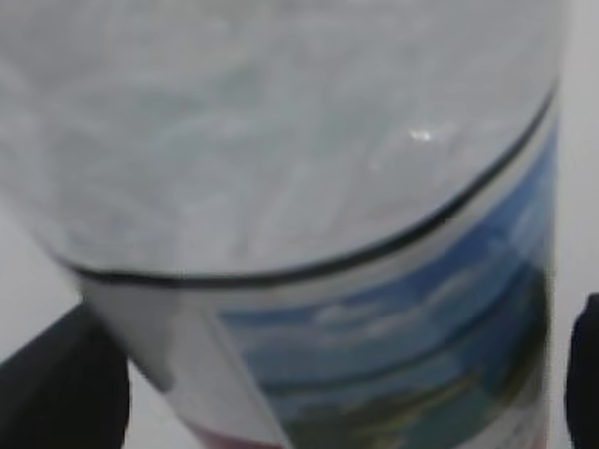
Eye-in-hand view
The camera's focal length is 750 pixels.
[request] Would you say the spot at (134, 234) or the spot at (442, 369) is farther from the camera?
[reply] That would be the spot at (134, 234).
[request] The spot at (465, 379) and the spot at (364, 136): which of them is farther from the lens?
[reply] That would be the spot at (364, 136).
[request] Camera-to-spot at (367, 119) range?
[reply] I'd estimate 24.4 cm.
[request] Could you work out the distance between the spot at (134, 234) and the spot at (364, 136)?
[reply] About 7.7 cm, straight-line.
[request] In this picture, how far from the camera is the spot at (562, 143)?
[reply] I'd estimate 22.0 cm.
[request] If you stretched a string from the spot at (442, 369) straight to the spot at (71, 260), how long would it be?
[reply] The distance is about 17.3 cm.
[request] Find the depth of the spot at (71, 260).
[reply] 23.4 cm, roughly.
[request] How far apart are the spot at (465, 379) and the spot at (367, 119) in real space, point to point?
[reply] About 16.6 cm apart.
